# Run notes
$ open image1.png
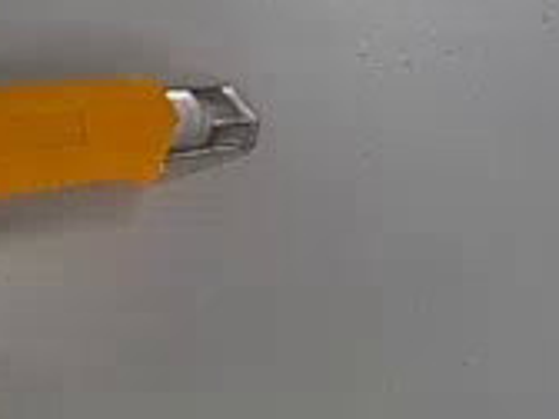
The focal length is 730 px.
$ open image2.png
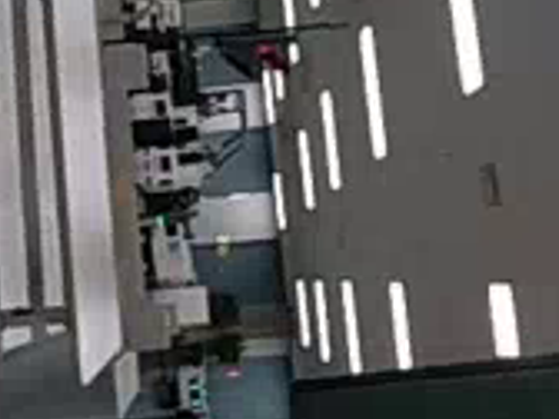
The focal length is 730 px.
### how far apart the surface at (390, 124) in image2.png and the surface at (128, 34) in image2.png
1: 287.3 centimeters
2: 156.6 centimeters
1

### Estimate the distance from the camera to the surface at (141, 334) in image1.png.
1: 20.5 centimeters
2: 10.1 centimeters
1

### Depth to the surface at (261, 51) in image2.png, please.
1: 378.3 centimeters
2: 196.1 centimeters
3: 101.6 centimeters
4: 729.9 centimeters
4

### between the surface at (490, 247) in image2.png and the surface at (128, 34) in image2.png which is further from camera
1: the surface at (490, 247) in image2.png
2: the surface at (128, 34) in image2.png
2

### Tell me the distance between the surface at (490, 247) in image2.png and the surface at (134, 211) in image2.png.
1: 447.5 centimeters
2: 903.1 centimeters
1

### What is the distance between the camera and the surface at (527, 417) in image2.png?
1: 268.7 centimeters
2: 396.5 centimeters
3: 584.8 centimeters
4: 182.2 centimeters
4

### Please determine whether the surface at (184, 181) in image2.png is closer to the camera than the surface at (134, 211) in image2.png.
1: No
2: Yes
1

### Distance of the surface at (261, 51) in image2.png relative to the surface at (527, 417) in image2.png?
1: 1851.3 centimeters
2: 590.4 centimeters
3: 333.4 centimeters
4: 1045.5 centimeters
2

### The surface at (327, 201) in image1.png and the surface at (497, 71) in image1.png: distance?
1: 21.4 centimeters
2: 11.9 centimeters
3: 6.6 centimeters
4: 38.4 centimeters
3

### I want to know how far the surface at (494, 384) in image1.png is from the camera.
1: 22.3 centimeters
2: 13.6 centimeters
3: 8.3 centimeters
1

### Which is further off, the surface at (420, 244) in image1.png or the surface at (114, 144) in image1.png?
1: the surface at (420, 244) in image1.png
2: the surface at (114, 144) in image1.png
1

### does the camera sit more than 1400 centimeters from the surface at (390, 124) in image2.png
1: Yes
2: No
2

